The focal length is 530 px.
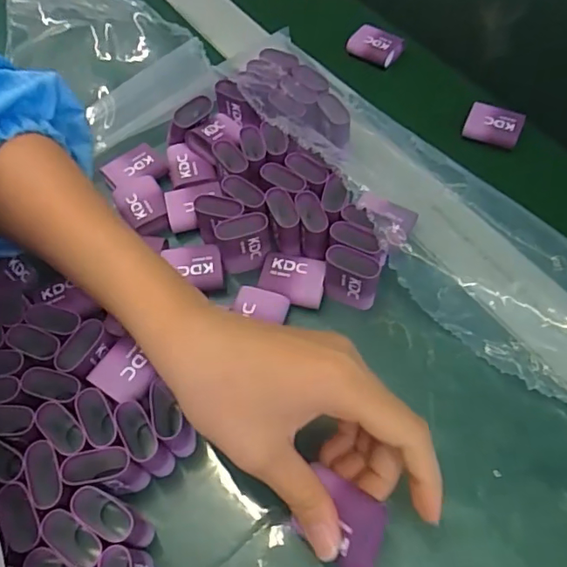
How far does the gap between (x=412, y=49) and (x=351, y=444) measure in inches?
14.99

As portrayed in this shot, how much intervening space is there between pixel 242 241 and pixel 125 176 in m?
0.121

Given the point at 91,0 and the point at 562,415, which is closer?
the point at 562,415

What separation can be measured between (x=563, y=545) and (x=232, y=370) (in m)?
0.201

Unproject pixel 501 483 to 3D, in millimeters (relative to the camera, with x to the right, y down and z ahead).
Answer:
(120, 111, 292)

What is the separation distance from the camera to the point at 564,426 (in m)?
0.302

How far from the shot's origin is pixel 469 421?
311mm

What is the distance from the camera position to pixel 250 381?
0.218 metres

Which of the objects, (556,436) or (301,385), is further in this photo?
(556,436)

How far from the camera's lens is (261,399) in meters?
0.216

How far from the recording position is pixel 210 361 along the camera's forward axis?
0.224 metres

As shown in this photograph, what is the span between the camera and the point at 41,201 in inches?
10.56

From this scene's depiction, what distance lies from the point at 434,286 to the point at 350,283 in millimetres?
52

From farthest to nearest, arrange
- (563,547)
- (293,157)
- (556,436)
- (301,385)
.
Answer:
(293,157) > (556,436) > (563,547) > (301,385)

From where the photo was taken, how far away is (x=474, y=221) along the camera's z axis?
0.376 meters

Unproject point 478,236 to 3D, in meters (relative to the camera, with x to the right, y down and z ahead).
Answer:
(0.138, -0.033, 0.373)

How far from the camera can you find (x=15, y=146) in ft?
0.921

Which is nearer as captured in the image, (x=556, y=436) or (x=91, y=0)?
(x=556, y=436)

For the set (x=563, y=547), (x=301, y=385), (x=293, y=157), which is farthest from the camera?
(x=293, y=157)

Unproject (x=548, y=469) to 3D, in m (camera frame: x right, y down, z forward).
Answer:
(0.147, 0.104, 0.294)

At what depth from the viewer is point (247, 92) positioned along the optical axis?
39.9cm

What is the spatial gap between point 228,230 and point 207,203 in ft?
0.085

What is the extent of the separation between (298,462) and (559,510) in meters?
0.156
